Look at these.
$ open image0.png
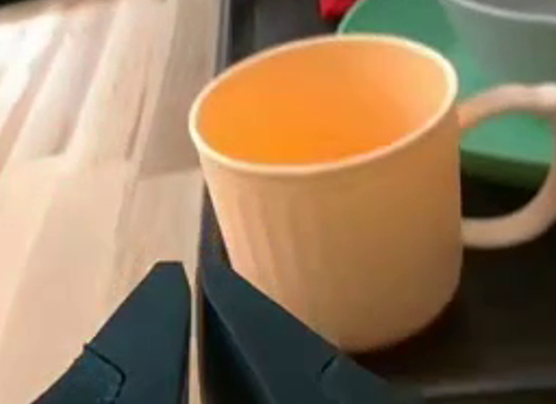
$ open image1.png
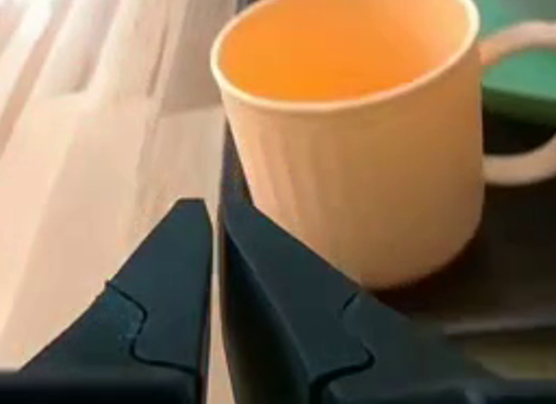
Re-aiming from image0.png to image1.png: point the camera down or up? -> down
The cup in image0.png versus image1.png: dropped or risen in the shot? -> dropped
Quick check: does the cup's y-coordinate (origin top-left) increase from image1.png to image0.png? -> yes
